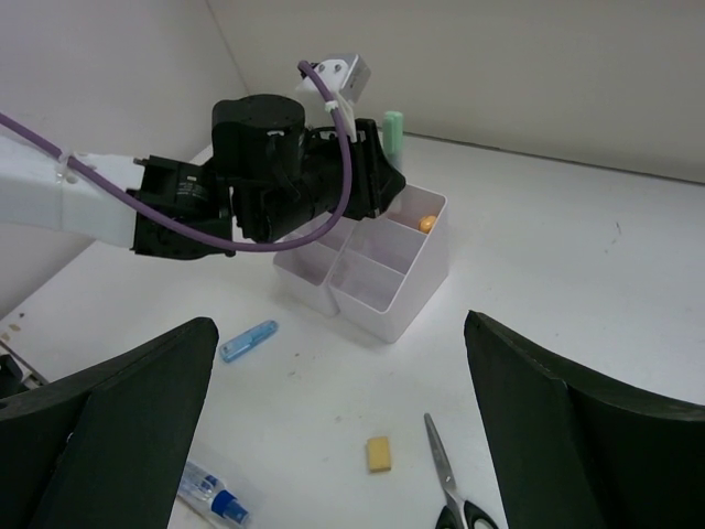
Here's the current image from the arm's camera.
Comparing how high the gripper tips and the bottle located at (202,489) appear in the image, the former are higher.
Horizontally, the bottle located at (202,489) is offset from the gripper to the left.
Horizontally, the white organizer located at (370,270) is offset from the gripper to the right.
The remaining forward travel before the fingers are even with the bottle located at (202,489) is 3.6 cm.
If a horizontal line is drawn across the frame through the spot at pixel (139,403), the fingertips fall above it.
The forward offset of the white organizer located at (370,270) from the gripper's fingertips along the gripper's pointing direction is 26.8 cm.
